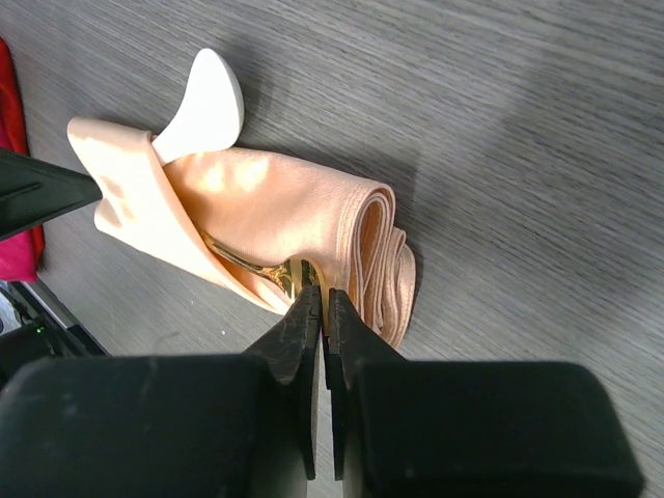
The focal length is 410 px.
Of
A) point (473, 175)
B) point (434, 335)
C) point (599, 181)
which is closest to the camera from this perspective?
point (599, 181)

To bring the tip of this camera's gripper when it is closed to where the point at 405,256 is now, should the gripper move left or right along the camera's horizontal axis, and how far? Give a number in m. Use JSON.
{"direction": "right", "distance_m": 0.034}

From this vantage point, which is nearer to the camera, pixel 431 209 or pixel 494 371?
pixel 494 371

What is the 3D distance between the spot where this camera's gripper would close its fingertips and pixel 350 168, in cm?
6.2

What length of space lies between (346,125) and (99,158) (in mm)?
182

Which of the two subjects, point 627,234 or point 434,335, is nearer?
point 627,234

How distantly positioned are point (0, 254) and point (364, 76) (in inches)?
17.94

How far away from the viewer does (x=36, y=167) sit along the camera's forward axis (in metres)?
0.266

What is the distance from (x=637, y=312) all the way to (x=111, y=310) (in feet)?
1.341

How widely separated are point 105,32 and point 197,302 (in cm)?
18.2

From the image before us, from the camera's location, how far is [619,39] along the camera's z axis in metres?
0.114

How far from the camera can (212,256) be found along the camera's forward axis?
0.733ft

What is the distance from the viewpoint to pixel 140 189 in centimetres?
24.8

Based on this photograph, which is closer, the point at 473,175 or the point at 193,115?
the point at 473,175

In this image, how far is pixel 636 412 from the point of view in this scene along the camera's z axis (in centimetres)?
14.5

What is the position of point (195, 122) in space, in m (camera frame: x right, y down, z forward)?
(-0.070, -0.064, 0.205)

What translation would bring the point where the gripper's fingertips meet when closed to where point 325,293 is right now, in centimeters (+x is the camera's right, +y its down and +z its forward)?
(0.0, -0.1, 0.7)

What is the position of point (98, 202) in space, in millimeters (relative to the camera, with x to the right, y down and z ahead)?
(-192, -37, 328)

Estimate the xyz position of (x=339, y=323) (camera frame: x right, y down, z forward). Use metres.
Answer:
(0.002, 0.019, 0.106)

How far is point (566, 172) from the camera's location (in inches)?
5.20

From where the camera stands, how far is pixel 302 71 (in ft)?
0.579

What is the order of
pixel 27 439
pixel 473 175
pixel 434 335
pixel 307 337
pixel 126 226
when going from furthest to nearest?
1. pixel 126 226
2. pixel 434 335
3. pixel 473 175
4. pixel 307 337
5. pixel 27 439

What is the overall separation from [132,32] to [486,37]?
0.202 m

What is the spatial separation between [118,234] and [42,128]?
14.4 centimetres

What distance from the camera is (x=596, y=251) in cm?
13.5

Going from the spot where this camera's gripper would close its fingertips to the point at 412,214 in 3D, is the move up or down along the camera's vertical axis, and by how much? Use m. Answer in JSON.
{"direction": "up", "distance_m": 0.032}

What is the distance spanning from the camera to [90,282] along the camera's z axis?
0.396 meters
